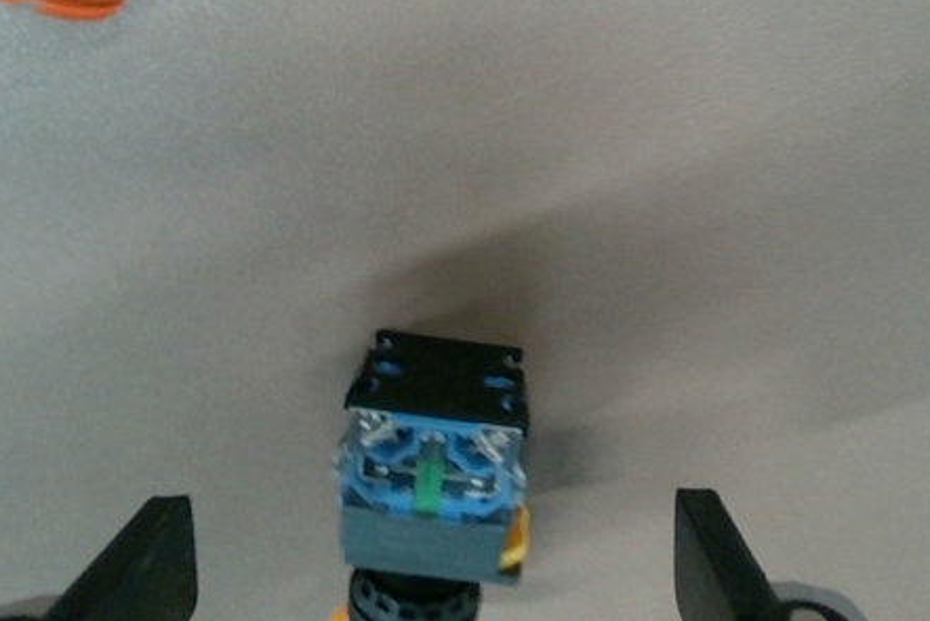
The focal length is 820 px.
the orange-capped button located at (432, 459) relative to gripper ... left: 0.0 inches, up: 0.6 inches, back: 0.3 inches
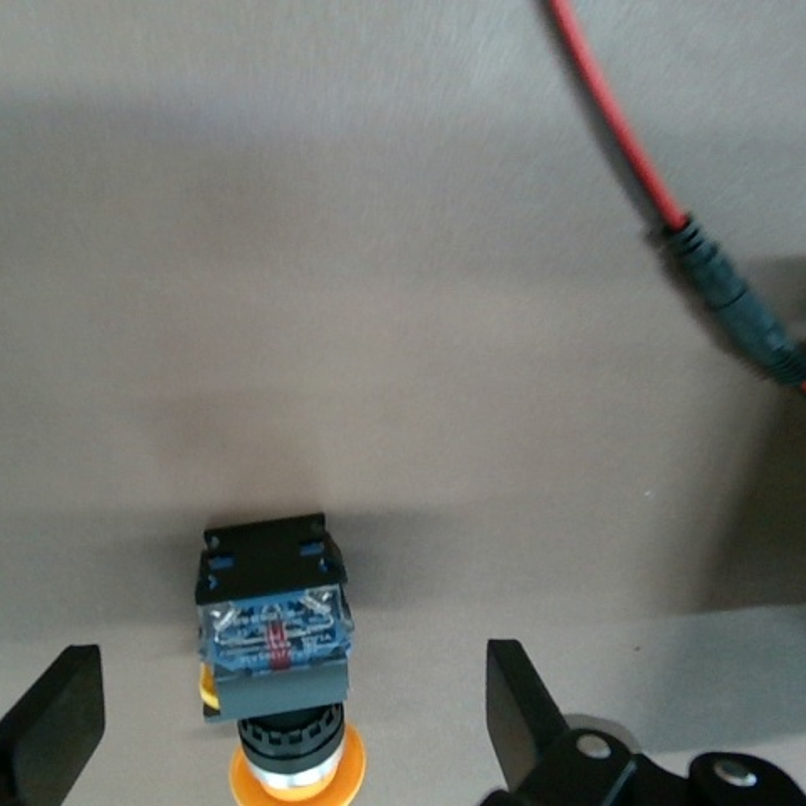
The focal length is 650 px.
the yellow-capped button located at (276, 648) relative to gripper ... left: 0.2 inches, up: 0.2 inches, back: 0.4 inches
